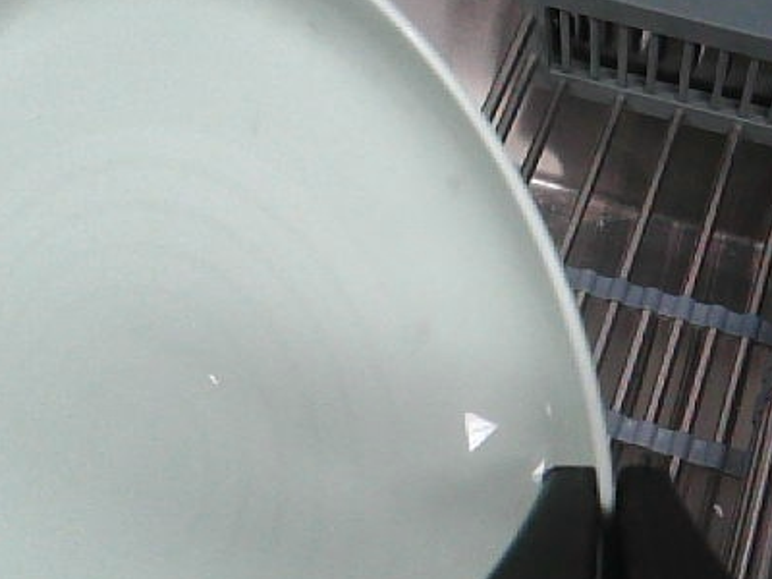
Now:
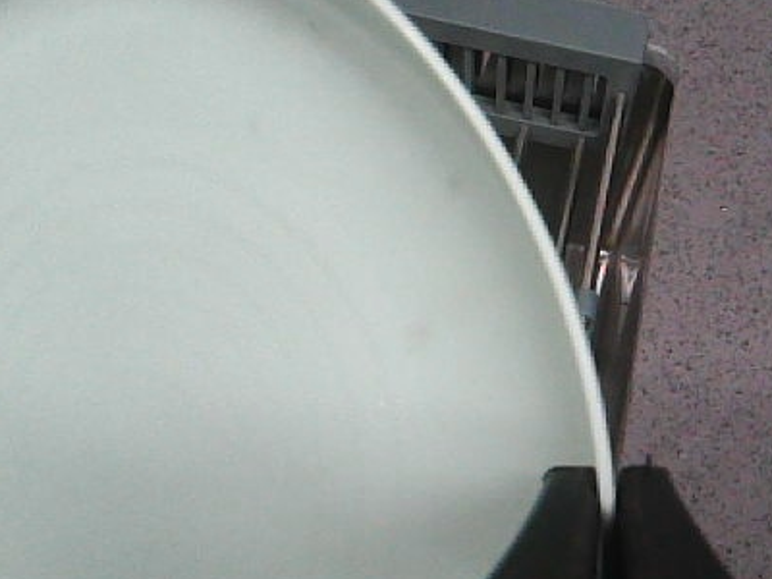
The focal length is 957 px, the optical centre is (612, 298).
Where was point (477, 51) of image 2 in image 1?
[695, 44]
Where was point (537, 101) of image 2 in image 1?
[756, 98]
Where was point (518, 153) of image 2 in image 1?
[728, 152]
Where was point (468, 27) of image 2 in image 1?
[686, 20]
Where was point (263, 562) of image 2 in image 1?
out of view
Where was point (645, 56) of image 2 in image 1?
out of view
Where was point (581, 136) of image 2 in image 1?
out of view
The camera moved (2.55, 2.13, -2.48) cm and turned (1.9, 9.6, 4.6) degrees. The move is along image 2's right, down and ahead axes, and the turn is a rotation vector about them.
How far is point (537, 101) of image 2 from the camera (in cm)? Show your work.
Same point in image 1: (756, 98)
Lens distortion: small
With the camera's turn undone = (756, 98) rotated by (-1.9, -9.6, -4.6) degrees = (579, 128)
Shift in x = 579 - 537 = 42 px
Pixels from centre = 579 - 612 = -33 px
Depth = (focal length * move right - pixels from centre * move ahead) / shift = (957 * 2.55 - (-33) * (-2.48)) / 42 = (2440.35 - 81.84) / 42 = 2358.51 / 42 = 56.2 cm
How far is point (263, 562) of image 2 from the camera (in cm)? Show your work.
Same point in image 1: out of view, so can't triangulate
Depth by eye ≈ 15.5 cm
